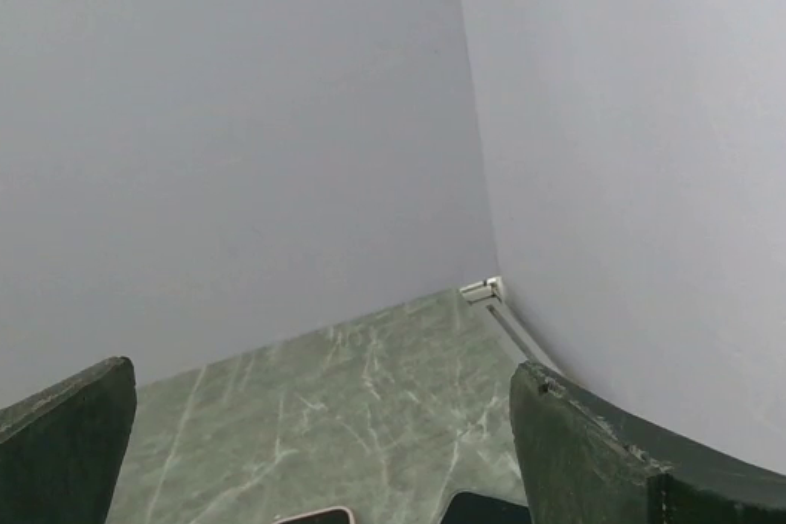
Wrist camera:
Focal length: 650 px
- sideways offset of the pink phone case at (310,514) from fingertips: 2.5 cm to the left
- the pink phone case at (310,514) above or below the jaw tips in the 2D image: below
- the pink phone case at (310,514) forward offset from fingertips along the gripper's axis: 12.6 cm
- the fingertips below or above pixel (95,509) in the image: above
